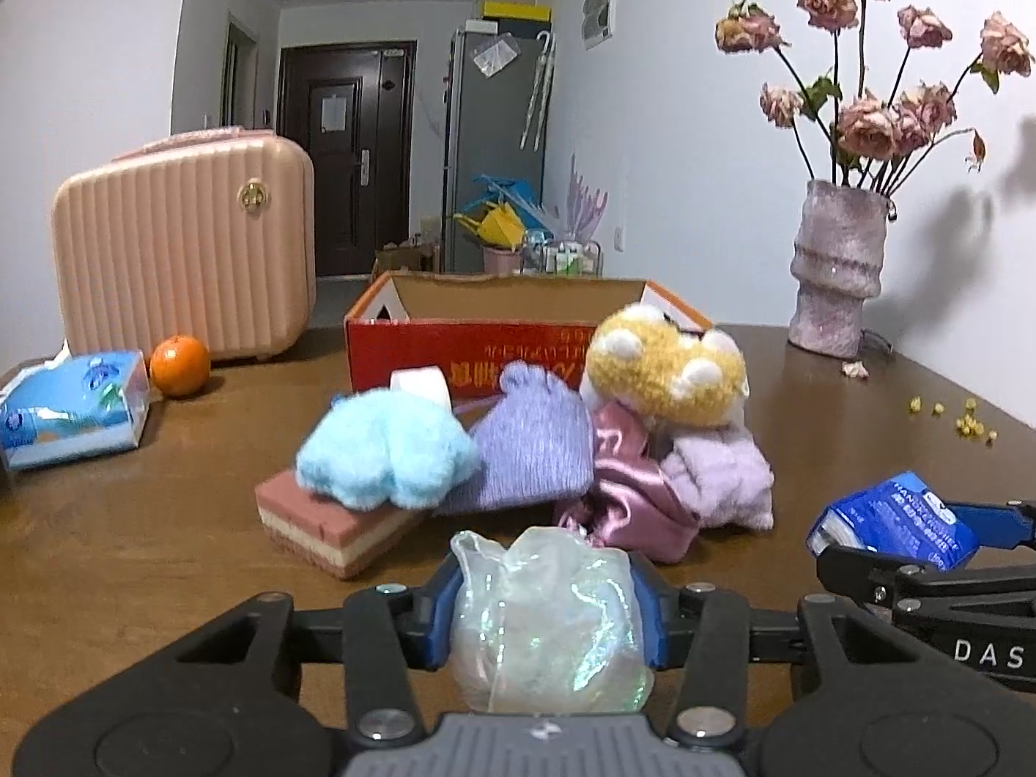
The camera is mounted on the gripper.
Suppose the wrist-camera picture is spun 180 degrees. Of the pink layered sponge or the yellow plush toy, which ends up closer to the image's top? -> the pink layered sponge
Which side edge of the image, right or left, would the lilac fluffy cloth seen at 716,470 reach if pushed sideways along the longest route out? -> left
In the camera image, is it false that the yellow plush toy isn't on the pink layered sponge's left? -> no
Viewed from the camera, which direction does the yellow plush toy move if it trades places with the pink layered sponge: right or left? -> left
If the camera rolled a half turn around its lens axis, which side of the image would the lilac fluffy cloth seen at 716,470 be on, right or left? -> left
